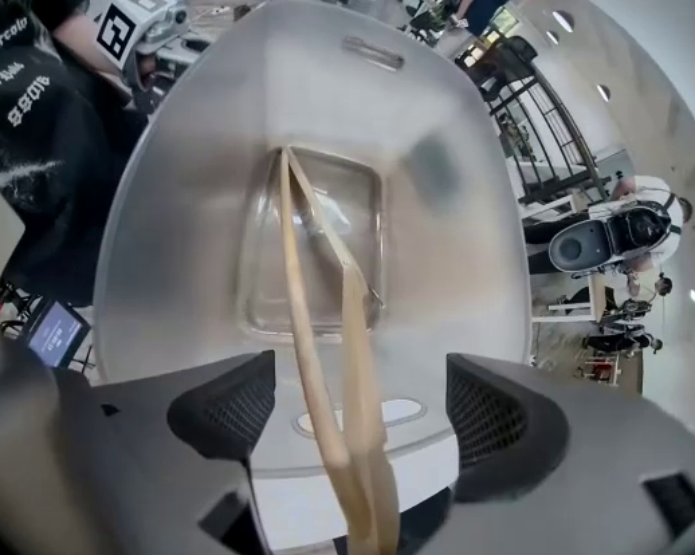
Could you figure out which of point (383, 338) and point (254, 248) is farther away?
point (383, 338)
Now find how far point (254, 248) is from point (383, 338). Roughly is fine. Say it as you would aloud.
twenty-seven centimetres
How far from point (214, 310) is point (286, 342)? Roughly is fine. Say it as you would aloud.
twelve centimetres
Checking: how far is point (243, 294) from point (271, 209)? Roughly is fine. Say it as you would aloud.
fourteen centimetres
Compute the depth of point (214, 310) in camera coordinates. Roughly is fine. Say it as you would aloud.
twenty-seven centimetres
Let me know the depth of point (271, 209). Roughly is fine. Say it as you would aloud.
thirty-one centimetres
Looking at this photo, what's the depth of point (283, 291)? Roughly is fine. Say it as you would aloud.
thirty centimetres
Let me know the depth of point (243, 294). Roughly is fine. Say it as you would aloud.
twenty-nine centimetres
